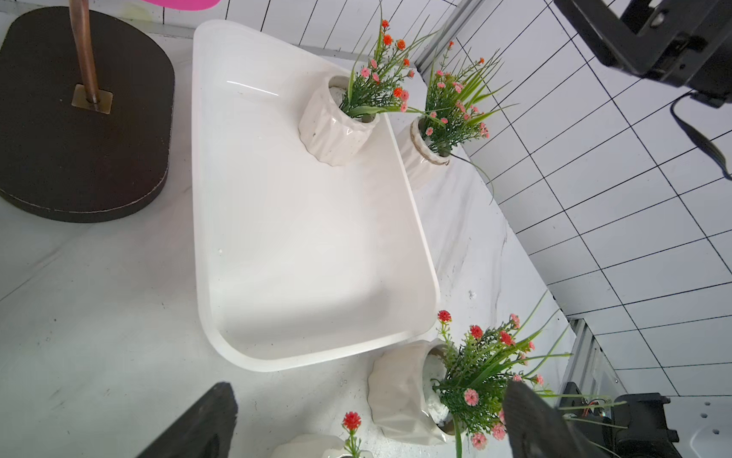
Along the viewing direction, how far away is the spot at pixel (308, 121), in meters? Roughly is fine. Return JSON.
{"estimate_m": 0.38}
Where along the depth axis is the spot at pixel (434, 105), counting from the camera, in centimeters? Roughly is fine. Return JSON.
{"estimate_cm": 44}
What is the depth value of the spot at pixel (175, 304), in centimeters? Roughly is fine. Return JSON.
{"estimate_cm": 25}
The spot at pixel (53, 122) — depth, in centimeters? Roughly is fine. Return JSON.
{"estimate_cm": 24}
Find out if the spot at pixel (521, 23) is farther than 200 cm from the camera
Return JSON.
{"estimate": false}
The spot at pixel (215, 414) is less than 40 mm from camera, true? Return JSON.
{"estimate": false}
